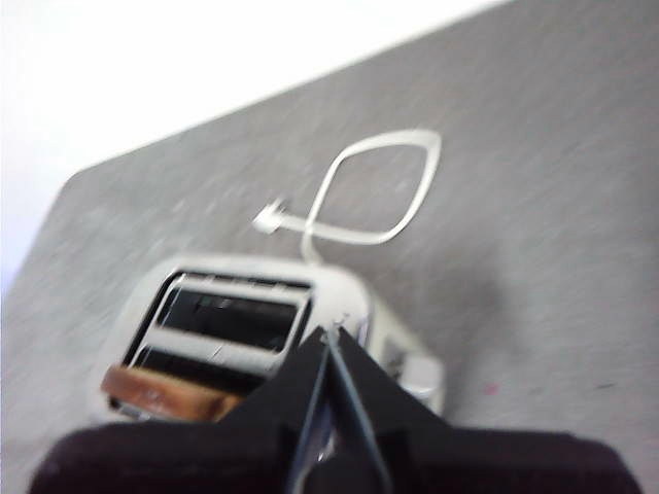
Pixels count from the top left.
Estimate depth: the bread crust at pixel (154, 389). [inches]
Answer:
Approximately 12.2 in
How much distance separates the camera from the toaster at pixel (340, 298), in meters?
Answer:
Approximately 0.310 m
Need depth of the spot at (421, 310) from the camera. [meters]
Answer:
Approximately 0.479 m
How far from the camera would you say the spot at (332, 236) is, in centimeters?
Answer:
Approximately 59.3 cm
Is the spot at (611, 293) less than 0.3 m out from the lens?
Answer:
No
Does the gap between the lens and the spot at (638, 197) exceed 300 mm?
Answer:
Yes
